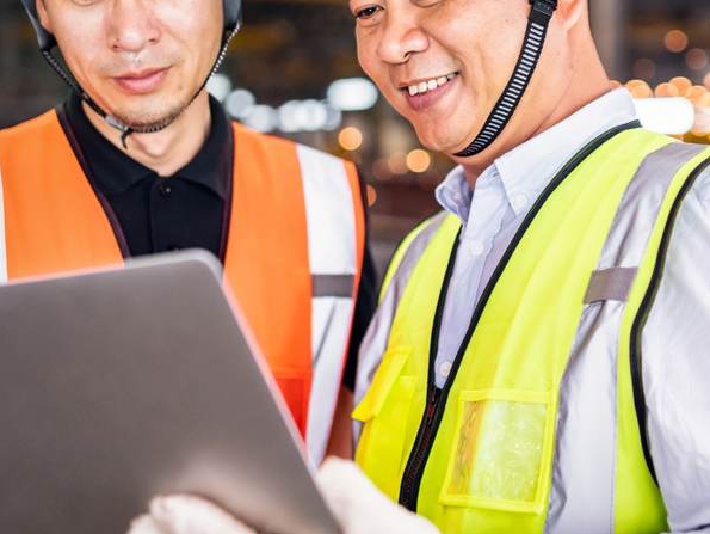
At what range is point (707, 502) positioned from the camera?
1.19 meters

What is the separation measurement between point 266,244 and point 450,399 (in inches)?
22.4

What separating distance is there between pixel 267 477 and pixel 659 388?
0.43 m

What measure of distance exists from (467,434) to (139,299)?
1.60 ft

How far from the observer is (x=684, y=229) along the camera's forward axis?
1.28 m

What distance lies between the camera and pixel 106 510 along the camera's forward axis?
122 centimetres

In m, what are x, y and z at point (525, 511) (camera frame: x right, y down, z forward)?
(0.18, 0.26, 1.29)

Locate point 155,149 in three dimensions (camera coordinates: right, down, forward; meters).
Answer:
(-0.30, -0.18, 1.88)

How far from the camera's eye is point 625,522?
1290 millimetres

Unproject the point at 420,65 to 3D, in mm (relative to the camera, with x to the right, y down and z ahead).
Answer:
(84, -257, 1528)

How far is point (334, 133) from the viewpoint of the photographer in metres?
13.5

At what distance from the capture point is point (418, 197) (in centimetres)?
962

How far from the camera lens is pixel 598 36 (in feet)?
40.1

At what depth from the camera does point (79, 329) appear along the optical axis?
1077mm

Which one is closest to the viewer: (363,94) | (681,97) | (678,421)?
(678,421)

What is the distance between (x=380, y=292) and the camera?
203 centimetres

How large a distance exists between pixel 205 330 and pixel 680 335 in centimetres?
51

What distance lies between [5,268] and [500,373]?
82 cm

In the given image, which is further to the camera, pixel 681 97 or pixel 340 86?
pixel 340 86

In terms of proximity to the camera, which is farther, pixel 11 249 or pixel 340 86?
pixel 340 86

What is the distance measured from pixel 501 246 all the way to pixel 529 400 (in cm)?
30

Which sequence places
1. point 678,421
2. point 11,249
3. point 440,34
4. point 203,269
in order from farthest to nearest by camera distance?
point 11,249, point 440,34, point 678,421, point 203,269

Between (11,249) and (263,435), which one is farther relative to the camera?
(11,249)
